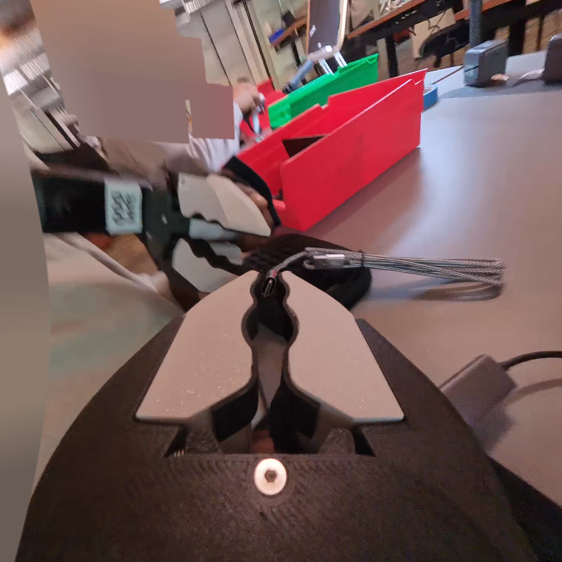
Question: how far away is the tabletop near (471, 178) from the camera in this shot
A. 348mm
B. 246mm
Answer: A

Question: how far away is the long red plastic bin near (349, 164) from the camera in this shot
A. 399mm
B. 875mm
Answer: A

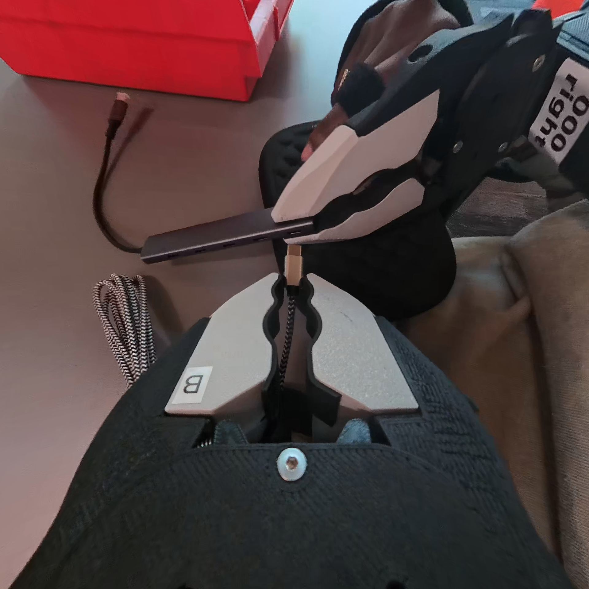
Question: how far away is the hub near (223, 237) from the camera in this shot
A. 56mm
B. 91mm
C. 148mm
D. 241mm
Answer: C

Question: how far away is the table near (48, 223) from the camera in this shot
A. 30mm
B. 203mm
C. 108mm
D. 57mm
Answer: B

